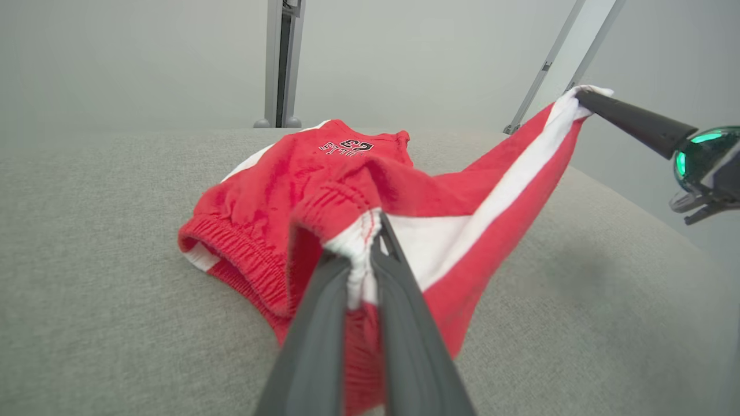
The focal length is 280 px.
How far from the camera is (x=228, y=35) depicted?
0.547 m

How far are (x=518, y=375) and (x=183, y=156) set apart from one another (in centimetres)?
33.1

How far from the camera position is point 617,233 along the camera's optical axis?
345 millimetres

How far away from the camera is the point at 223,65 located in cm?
57.4

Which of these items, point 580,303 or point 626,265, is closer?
point 580,303

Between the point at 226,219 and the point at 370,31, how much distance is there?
68.1 centimetres

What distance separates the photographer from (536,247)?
0.277 m

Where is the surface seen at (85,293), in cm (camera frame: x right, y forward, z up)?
(-15.4, 14.7, -5.1)

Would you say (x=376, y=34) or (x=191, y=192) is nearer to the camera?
(x=191, y=192)

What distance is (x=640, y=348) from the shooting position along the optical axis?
21.5 centimetres

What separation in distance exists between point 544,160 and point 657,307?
0.204m

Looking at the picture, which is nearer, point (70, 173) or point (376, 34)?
point (70, 173)

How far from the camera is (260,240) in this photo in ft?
0.563

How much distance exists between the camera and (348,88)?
760mm

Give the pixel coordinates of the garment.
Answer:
[324, 191]

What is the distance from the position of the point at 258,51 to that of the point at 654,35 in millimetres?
1293

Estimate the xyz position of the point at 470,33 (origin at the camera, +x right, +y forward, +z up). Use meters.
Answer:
(0.312, 0.842, 0.506)

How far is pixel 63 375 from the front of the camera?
118 mm
